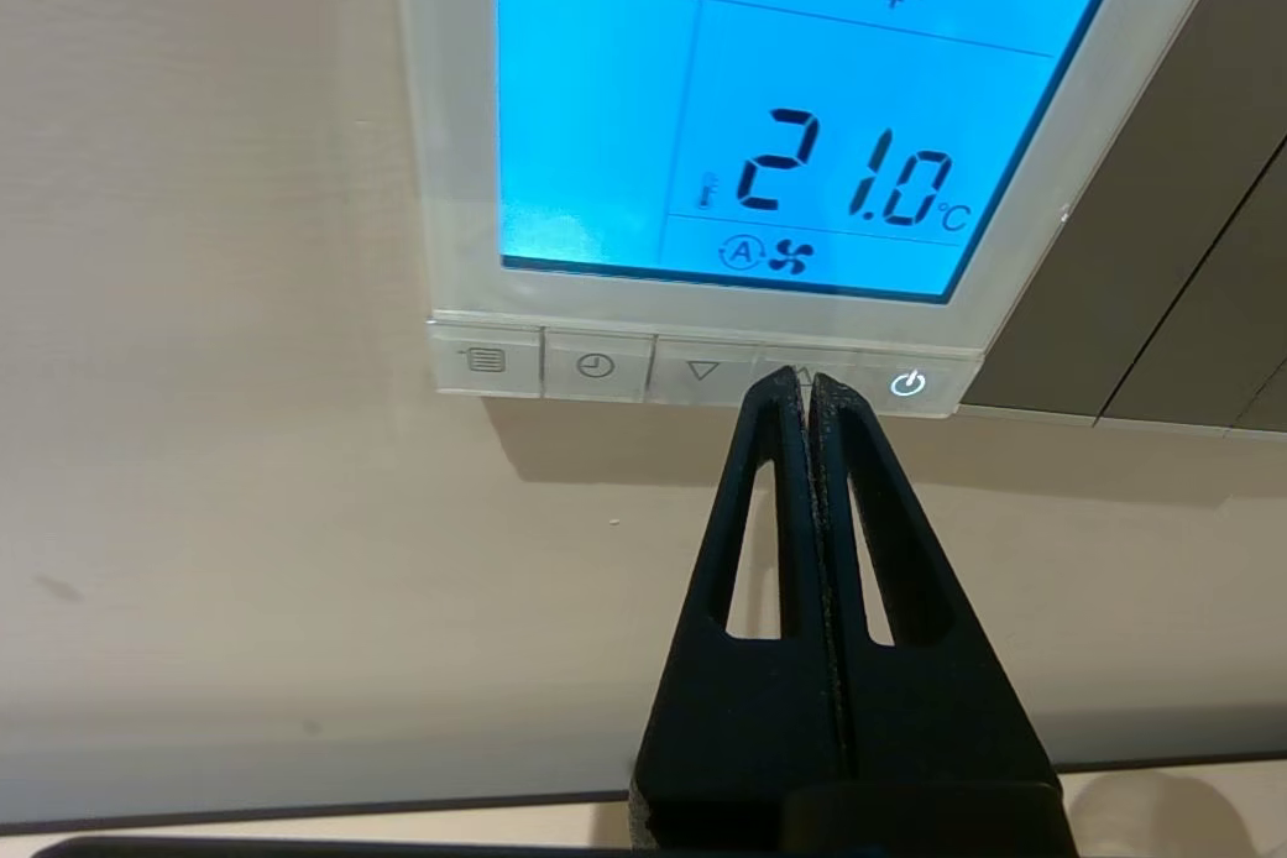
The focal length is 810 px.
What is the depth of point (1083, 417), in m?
0.147
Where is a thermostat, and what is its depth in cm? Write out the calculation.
Pixel: (757, 157)
Edge pixels: (420, 191), (1081, 191)
Apparent size = 1081 - 420 = 661 px
Real size ≈ 8.6 cm
Depth = focal length · real size / apparent size = 810 · 8.6 / 661 = 10.5 cm
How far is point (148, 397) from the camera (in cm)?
14.1
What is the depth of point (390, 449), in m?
0.157
